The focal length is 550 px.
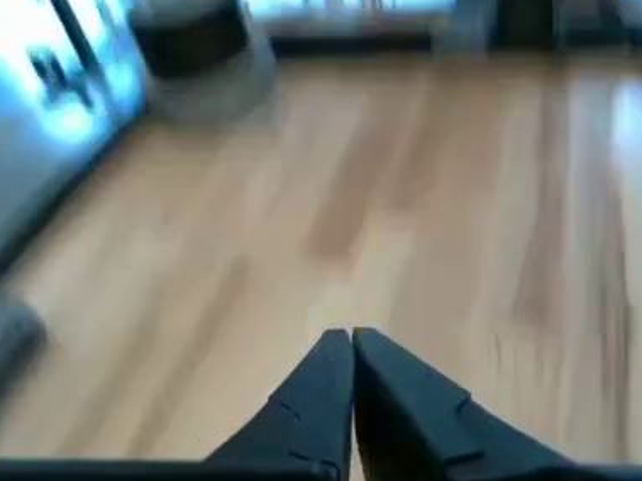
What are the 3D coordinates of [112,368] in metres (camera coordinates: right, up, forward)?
(-0.144, -0.088, 0.366)

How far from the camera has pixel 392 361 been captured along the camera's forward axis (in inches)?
3.41

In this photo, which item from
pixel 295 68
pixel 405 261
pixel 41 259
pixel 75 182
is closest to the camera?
pixel 405 261

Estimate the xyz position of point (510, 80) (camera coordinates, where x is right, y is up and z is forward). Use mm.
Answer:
(184, 155, 553)

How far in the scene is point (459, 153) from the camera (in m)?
0.48

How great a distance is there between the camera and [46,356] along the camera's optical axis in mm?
384

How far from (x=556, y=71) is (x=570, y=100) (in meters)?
0.05

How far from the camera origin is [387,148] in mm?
504

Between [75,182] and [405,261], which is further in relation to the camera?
[75,182]

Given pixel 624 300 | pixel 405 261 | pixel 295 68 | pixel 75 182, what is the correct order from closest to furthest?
pixel 624 300 < pixel 405 261 < pixel 75 182 < pixel 295 68

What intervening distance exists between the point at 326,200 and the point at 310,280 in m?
0.09

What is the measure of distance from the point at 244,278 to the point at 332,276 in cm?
6.7

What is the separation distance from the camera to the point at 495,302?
0.35 meters

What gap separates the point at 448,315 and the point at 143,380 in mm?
204

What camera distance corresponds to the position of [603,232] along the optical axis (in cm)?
38.4

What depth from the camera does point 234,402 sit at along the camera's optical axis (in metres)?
0.33

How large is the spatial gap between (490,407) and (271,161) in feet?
1.00

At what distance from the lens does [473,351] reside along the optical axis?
12.99 inches

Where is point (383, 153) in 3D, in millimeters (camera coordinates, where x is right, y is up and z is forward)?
(55, 77, 498)

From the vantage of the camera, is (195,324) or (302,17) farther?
(302,17)

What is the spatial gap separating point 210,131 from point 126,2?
0.468 ft

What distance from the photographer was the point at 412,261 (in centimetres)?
39.3

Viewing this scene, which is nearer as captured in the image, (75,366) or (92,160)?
(75,366)
